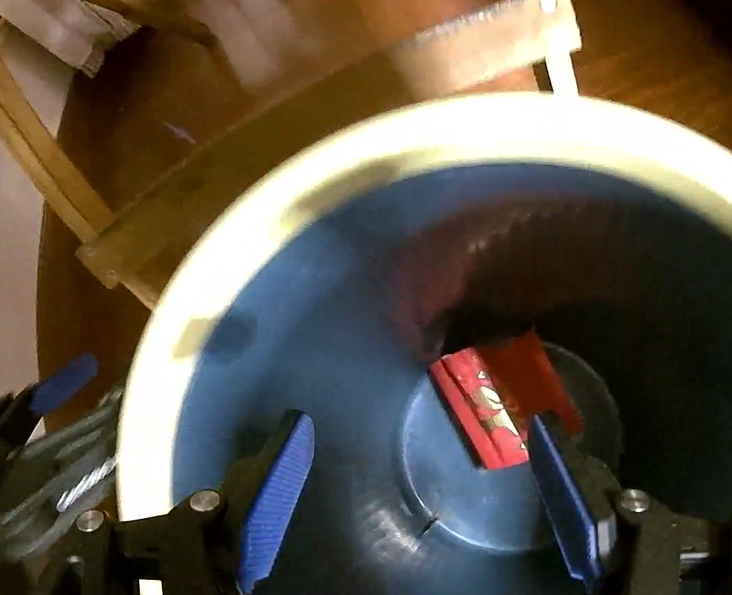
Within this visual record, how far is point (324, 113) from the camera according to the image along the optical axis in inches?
10.68

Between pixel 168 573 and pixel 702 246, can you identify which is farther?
pixel 702 246

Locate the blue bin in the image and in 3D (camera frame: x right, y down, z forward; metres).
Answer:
(501, 125), at (0.035, -0.046, 0.102)

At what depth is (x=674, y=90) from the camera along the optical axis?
13.56 inches

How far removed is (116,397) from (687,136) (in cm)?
23.3

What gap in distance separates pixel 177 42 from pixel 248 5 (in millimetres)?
174

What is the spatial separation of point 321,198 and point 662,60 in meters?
0.501

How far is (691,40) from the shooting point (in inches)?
13.61

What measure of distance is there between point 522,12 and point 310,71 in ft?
1.241

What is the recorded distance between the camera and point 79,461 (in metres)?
0.156

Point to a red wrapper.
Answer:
[488, 413]

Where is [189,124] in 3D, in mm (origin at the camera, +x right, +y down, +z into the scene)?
(-290, -274, 603)

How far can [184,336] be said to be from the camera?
12.0 centimetres

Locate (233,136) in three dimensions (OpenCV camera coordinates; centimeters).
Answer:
(-9.4, -11.1, 27.2)

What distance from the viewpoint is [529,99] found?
9.8cm

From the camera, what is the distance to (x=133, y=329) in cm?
53.9

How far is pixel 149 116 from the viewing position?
25.89 inches

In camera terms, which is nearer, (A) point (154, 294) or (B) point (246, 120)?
(B) point (246, 120)

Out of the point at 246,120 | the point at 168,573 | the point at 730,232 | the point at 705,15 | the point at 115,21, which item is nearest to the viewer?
the point at 168,573
